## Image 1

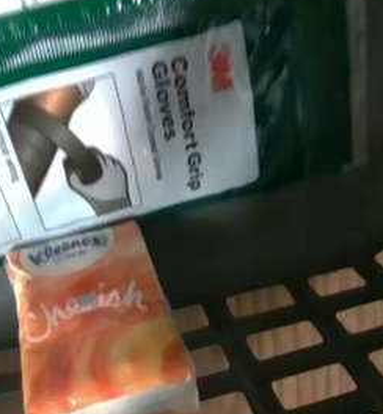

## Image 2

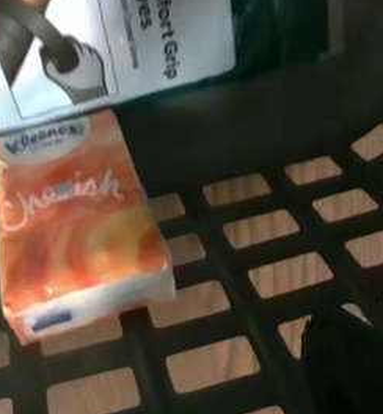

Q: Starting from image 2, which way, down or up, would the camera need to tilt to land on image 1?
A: up
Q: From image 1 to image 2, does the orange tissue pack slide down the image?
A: no
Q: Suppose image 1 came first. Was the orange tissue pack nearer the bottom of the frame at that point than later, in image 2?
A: yes
